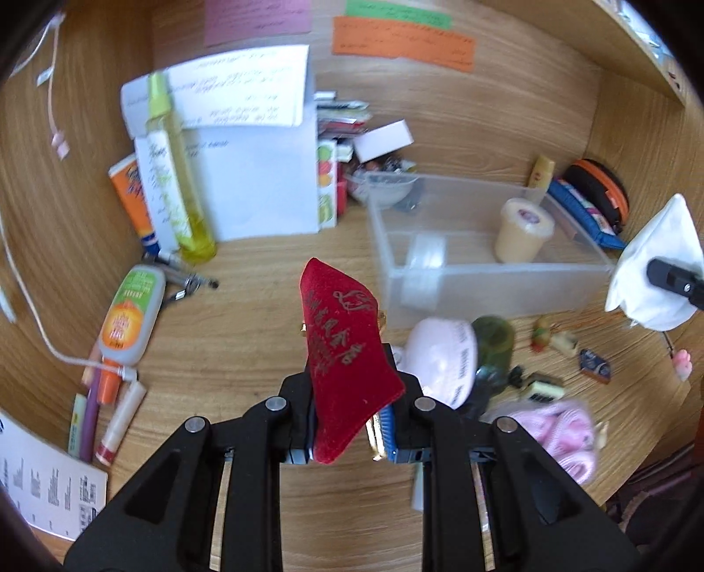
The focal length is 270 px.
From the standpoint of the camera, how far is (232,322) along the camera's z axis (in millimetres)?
227

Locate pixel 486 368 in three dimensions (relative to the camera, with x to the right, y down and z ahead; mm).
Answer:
(91, 57, 161)

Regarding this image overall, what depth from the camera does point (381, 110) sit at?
0.334 meters

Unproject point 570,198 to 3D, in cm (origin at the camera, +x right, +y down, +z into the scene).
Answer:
(38.5, -15.1, 34.3)

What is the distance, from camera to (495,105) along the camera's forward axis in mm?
326

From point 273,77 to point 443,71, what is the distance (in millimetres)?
279

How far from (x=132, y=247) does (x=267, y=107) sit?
23.3 centimetres

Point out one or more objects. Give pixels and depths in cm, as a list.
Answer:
- tabletop (246,335): 21.9 cm
- red velvet pouch (343,352): 7.9 cm
- dark green bottle (492,348): 17.2 cm
- pink round case (444,352): 14.5 cm

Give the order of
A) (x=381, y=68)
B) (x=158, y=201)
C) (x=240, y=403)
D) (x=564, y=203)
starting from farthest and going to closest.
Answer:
(x=564, y=203) > (x=381, y=68) > (x=158, y=201) > (x=240, y=403)

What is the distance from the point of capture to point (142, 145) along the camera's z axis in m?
0.199

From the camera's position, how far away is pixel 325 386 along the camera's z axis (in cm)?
7.4

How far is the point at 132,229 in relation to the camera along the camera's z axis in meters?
0.242

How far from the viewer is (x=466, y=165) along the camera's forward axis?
15.95 inches

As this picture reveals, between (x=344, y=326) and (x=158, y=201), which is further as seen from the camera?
(x=158, y=201)

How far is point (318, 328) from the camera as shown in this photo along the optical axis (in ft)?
0.298

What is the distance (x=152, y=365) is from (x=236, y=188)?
0.205m

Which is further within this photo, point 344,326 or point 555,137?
point 555,137

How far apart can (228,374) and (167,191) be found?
0.186 metres
